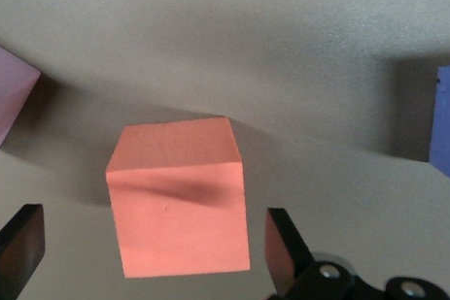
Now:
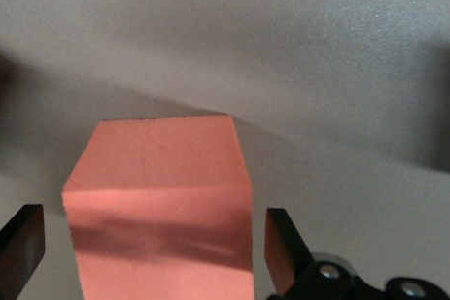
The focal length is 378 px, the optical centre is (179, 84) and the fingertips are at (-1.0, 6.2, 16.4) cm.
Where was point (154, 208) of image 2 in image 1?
[172, 181]
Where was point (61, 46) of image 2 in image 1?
[95, 67]
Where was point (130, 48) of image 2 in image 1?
[148, 67]
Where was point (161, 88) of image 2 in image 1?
[173, 98]
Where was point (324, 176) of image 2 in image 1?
[304, 164]
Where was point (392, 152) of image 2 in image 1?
[357, 143]
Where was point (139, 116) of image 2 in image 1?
[156, 121]
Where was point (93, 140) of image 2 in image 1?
[122, 138]
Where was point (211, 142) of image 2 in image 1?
[212, 136]
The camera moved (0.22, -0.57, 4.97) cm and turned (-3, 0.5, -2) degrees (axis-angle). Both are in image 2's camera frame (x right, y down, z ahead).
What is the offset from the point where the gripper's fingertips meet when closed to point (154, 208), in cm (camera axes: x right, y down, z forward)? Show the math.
Match in image 1: (172, 181)
Lens distortion: small
Corrected for the turn = (172, 181) rotated by (3, -0.5, 2) degrees = (166, 160)
Disparity in y = 160 − 208 = -48 px
Pixels from centre = 160 − 84 = 76 px
Depth = (focal length × move down − pixels from centre × move ahead) ÷ disparity = (378 × (-0.57) − 76 × 4.97) ÷ (-48) = (-215.46 − 377.72) ÷ (-48) = -593.18 ÷ (-48) = 12.4 cm
Right of the camera = (x − centre x) × depth ÷ focal length = (154 − 179) × 12.4 ÷ 378 = -0.8 cm
Down from the camera = (y − centre y) × depth ÷ focal length = (208 − 84) × 12.4 ÷ 378 = 4.1 cm
From the fingertips = (right, down, depth) − fingertips = (-0.8, 4.1, 12.4) − (-1.0, 6.2, 16.4) = (0.2, -2.1, -4.0) cm
Is that point where the fingertips would close? no
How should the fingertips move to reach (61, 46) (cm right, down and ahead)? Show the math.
Match in image 1: (95, 67)
Lens distortion: small
Corrected for the turn = (95, 67) rotated by (3, -0.5, 2) degrees = (92, 44)
Disparity in x = 92 − 61 = 31 px
Pixels from centre = 92 − 179 = -87 px
Depth = (focal length × move right − pixels from centre × move ahead) ÷ disparity = (378 × 0.22 − (-87) × 4.97) ÷ 31 = (83.16 − (-432.39)) ÷ 31 = 515.55 ÷ 31 = 16.6 cm
Right of the camera = (x − centre x) × depth ÷ focal length = (61 − 179) × 16.6 ÷ 378 = -5.2 cm
Down from the camera = (y − centre y) × depth ÷ focal length = (46 − 84) × 16.6 ÷ 378 = -1.7 cm
From the fingertips = (right, down, depth) − fingertips = (-5.2, -1.7, 16.6) − (-1.0, 6.2, 16.4) = (-4.2, -7.9, 0.2) cm
Is that point where the fingertips would close? no
